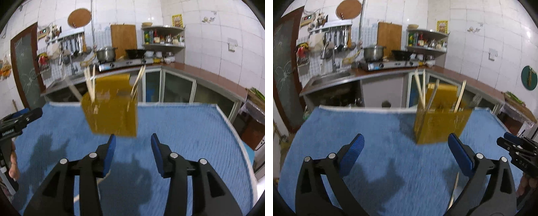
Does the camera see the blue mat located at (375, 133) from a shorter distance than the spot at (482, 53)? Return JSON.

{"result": true}

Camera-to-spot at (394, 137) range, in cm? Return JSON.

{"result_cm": 31.8}

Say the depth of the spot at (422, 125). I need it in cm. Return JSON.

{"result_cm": 25.7}

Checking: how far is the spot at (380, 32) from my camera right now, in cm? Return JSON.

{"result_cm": 120.3}

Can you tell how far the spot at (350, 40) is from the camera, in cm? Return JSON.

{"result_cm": 96.9}

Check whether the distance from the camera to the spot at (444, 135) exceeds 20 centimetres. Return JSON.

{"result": true}

